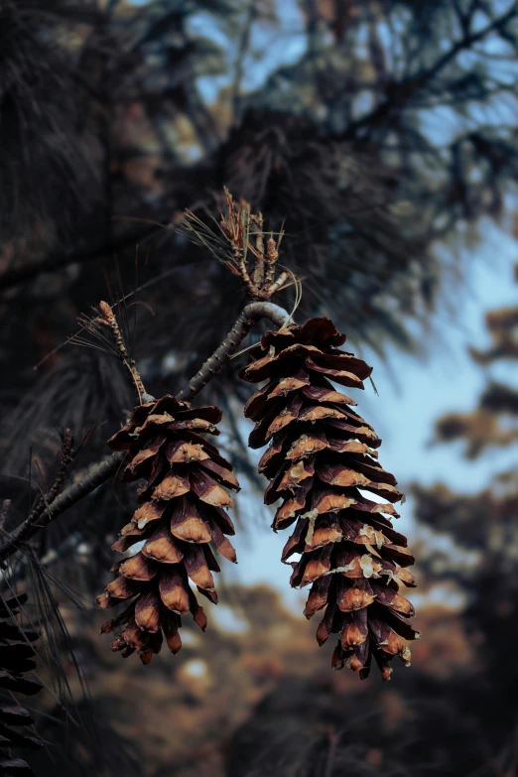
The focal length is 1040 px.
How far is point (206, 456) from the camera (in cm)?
47.6
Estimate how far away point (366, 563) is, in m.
0.46
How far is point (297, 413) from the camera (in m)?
0.48
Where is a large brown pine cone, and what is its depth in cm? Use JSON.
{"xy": [332, 493], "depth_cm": 47.3}
